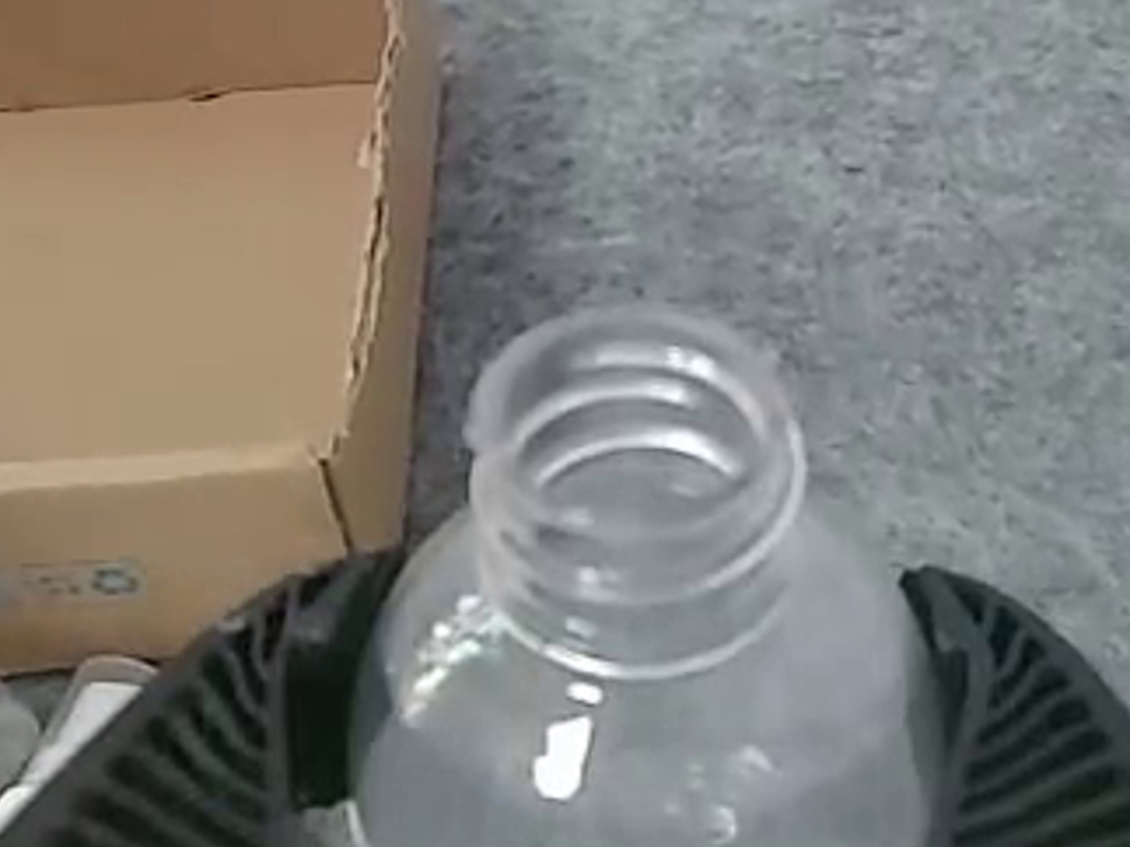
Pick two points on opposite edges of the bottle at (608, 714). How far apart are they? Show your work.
Real size ≈ 4.1 cm
Endpoints: (355, 714), (932, 714)
Size in pixels = 932 − 355 = 577 px
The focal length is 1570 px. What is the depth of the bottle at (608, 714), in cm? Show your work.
Depth = focal length × real size ÷ size in pixels = 1570 × 4.1 ÷ 577 = 11.2 cm
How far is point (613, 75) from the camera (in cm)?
37.3
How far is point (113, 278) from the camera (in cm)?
33.7
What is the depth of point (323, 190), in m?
0.349
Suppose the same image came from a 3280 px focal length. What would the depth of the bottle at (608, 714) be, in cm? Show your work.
Depth = focal length × real size ÷ size in pixels = 3280 × 4.1 ÷ 577 = 23.3 cm
